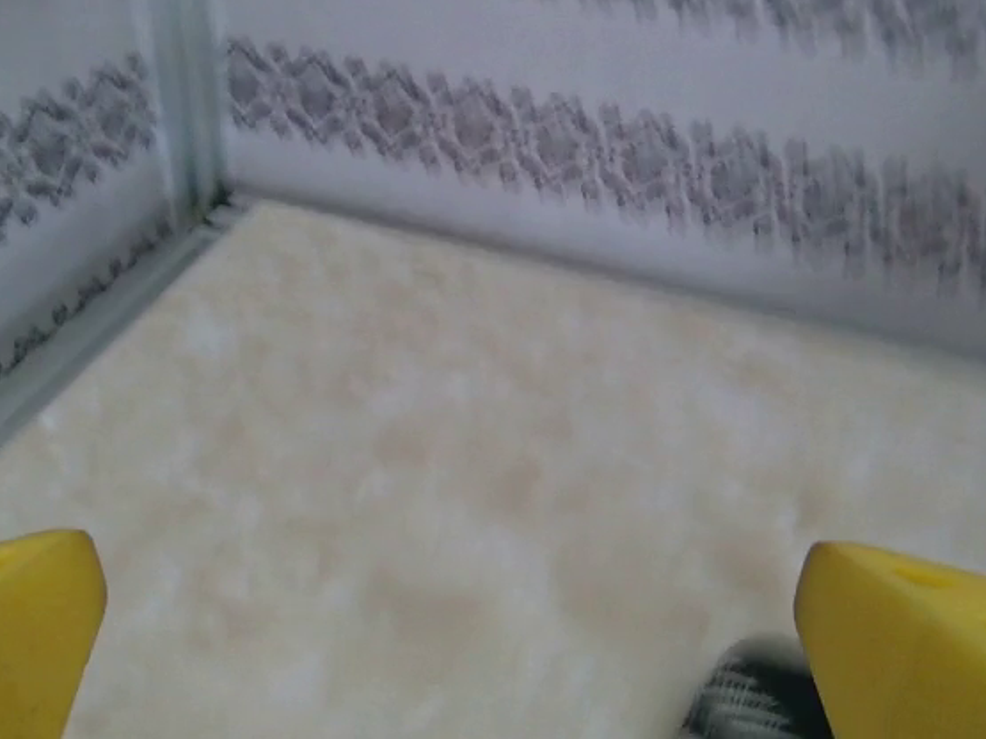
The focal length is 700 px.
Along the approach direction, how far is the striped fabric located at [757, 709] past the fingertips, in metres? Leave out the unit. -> 0.094
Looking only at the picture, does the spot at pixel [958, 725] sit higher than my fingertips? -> no
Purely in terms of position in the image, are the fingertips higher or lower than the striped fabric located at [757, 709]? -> higher
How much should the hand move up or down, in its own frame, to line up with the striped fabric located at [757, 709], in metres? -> 0.165 down
